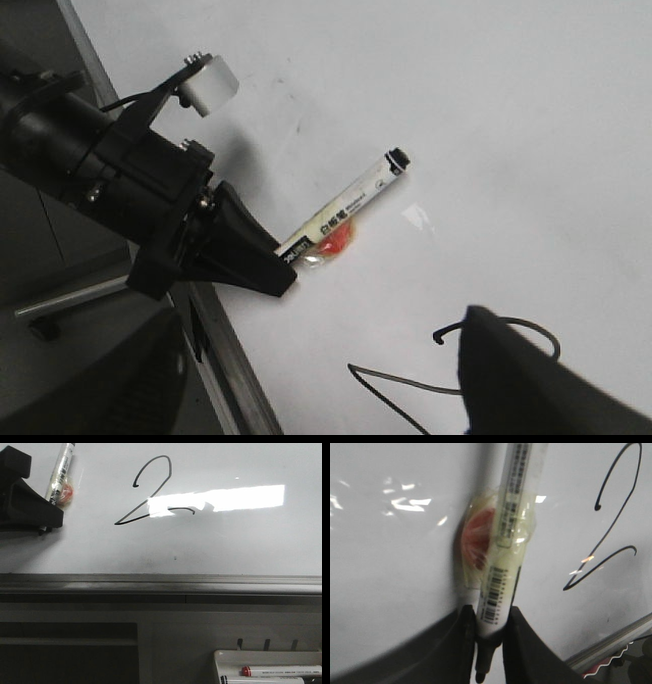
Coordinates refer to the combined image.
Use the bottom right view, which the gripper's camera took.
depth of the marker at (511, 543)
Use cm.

Roughly 10 centimeters.

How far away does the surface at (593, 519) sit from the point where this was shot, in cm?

The camera is 17 centimeters from the surface at (593, 519).

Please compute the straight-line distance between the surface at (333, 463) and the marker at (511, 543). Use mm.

The distance is about 66 millimeters.

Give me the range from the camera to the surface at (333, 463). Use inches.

3 inches.

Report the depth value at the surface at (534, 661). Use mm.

About 71 millimeters from the camera.

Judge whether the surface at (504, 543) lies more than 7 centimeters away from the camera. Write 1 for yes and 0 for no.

1

